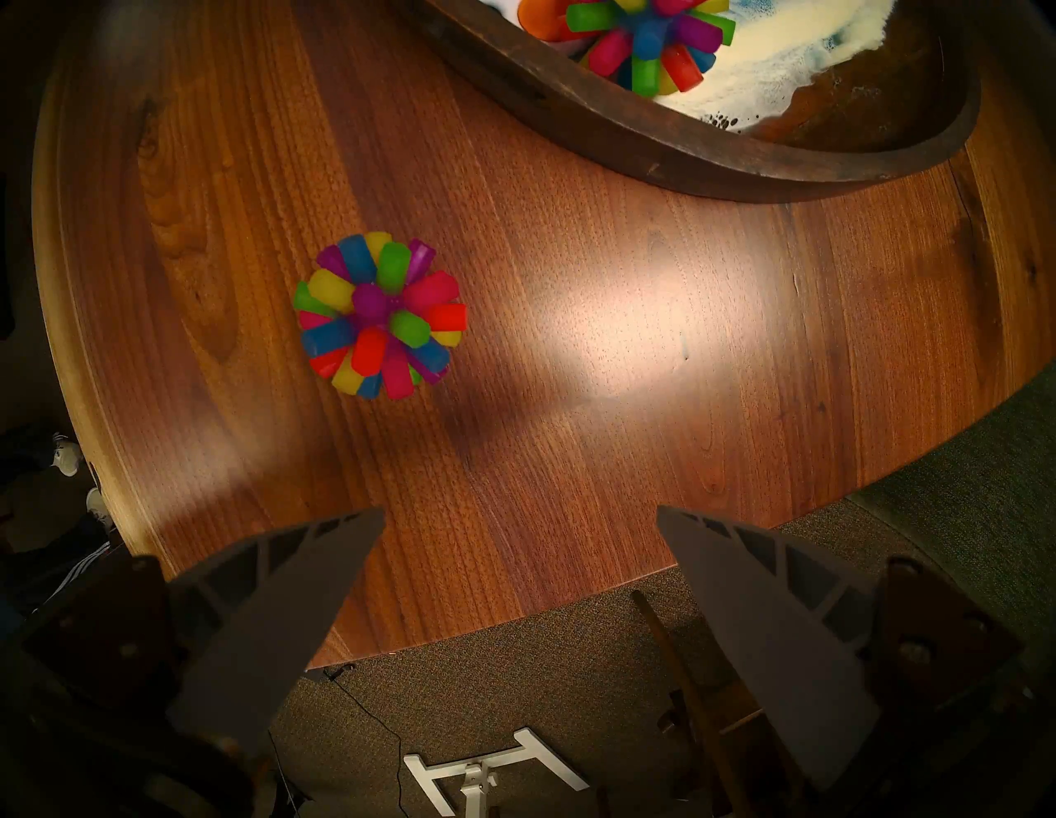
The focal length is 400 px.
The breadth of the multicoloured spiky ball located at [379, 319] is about 0.066 meters.
